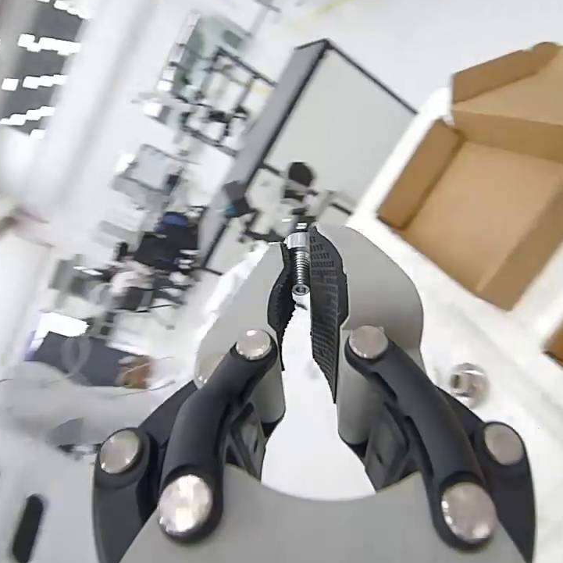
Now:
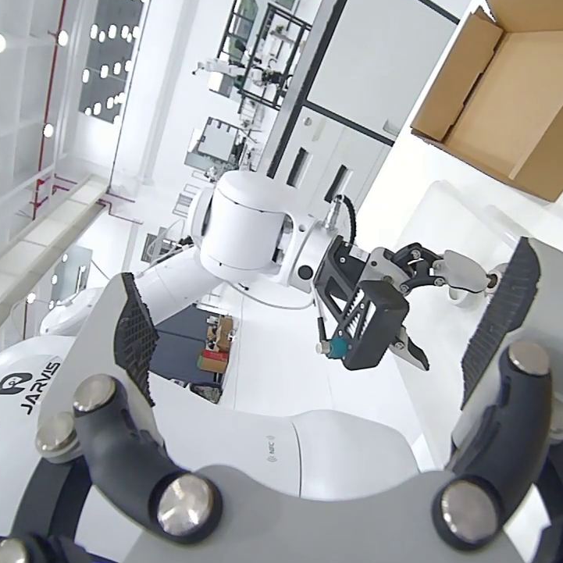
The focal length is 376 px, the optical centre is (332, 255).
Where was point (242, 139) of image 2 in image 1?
[178, 170]
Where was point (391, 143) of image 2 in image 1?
[347, 213]
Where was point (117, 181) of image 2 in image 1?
[31, 199]
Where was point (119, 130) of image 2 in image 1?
[41, 146]
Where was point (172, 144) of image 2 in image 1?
[99, 166]
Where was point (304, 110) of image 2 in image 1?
[261, 171]
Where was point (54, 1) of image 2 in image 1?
out of view
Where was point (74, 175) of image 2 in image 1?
out of view
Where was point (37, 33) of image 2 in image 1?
out of view
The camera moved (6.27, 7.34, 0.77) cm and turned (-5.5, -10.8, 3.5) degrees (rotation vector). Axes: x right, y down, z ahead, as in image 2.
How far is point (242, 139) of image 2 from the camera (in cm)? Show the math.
In image 1: (178, 170)
Lens distortion: small
Without the rotation = (178, 170) rotated by (5.5, 10.8, -3.5) degrees = (247, 144)
Parallax in x = 247 - 242 = 5 px, too small to triangulate
Depth ~ 518.4 cm
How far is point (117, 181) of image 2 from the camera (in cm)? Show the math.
In image 1: (31, 199)
Lens distortion: small
Without the rotation = (31, 199) rotated by (5.5, 10.8, -3.5) degrees = (126, 185)
Parallax in x = 126 - 117 = 9 px, too small to triangulate
Depth ~ 621.8 cm
